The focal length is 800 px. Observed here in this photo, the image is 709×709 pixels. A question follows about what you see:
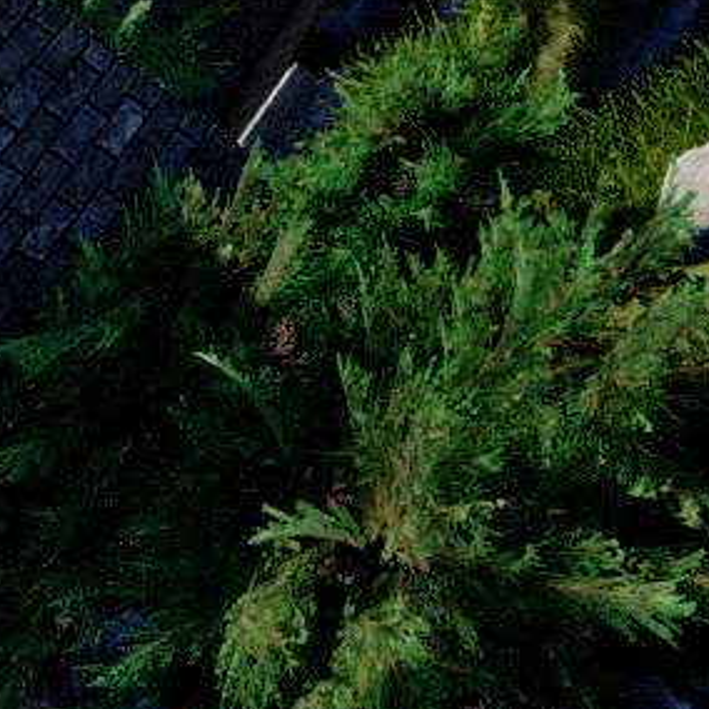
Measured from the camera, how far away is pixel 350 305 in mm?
4074

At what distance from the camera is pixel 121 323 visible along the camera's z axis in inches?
134

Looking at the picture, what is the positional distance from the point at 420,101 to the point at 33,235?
246cm

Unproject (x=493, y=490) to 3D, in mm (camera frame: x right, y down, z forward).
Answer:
(359, 327, 2195)

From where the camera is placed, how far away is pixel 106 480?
331 centimetres

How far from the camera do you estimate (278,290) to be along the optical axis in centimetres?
372

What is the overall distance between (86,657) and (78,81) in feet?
10.3

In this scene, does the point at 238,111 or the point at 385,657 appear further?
the point at 238,111

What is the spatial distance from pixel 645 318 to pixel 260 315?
2482 mm

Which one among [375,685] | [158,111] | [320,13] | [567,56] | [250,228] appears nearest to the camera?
[375,685]

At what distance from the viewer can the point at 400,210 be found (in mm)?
3732

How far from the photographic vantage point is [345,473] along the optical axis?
247cm

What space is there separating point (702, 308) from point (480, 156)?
1814 millimetres

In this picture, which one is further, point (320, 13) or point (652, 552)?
point (320, 13)

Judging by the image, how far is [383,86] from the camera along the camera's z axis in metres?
3.94

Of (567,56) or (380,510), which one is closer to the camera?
(380,510)

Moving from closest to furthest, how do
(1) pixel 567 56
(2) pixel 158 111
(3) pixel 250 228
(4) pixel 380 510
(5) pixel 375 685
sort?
(5) pixel 375 685
(4) pixel 380 510
(3) pixel 250 228
(2) pixel 158 111
(1) pixel 567 56

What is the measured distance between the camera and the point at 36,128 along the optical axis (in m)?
4.67

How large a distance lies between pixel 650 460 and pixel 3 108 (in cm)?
415

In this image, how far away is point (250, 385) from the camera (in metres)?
2.53

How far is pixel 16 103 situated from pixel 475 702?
402cm

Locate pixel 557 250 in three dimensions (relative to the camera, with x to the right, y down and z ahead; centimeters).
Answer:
(66, -35, 257)

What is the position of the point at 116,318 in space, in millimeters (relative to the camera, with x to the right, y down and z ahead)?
(-982, -175, 3326)
